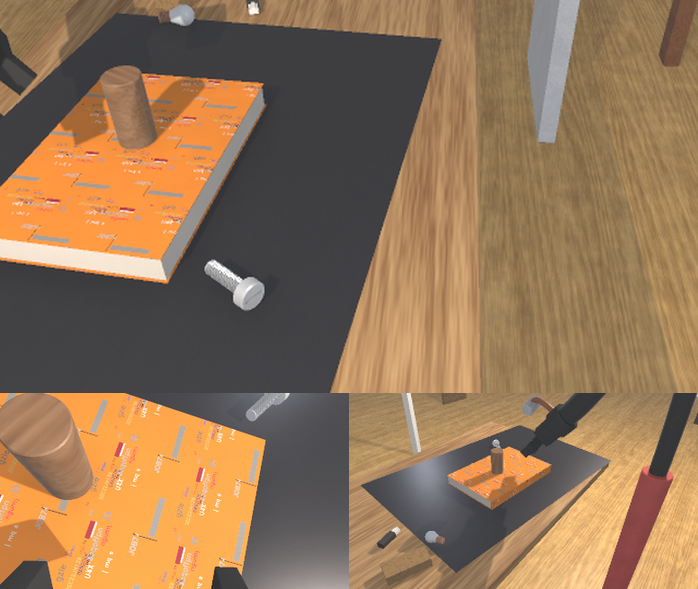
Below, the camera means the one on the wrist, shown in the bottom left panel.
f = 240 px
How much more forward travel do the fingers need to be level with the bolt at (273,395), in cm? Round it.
18 cm
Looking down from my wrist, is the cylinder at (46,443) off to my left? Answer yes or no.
yes
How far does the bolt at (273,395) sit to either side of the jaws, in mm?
right 117 mm
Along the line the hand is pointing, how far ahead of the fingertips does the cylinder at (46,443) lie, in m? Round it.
0.04 m
